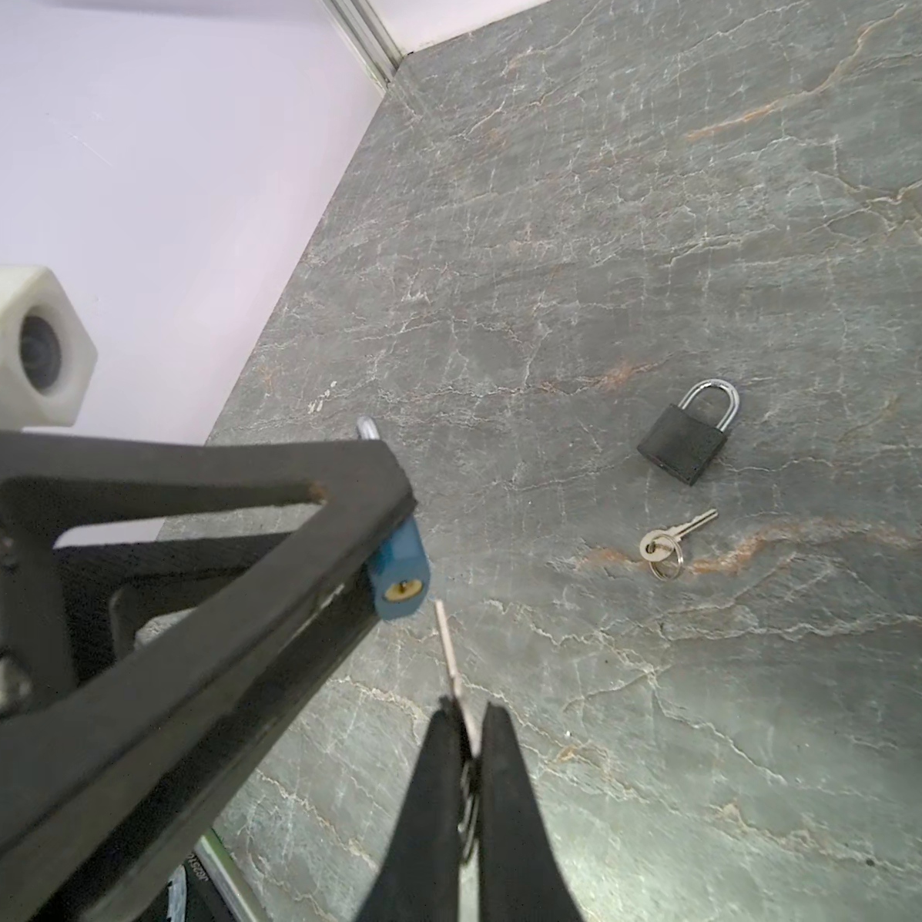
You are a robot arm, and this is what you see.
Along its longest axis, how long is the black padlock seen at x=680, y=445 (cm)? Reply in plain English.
Taking its longest dimension, the black padlock seen at x=680, y=445 measures about 5.7 cm.

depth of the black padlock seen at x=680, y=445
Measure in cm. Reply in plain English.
The black padlock seen at x=680, y=445 is at a depth of 25.6 cm.

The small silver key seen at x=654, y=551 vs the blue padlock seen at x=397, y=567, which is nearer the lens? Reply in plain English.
Depth-wise, of the small silver key seen at x=654, y=551 and the blue padlock seen at x=397, y=567, the nearer is the blue padlock.

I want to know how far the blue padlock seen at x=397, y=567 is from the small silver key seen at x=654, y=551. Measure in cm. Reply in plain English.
A straight line from the blue padlock seen at x=397, y=567 to the small silver key seen at x=654, y=551 would be 18.7 cm long.

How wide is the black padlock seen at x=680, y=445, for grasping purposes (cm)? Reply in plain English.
The black padlock seen at x=680, y=445 has a width of 3.0 cm.

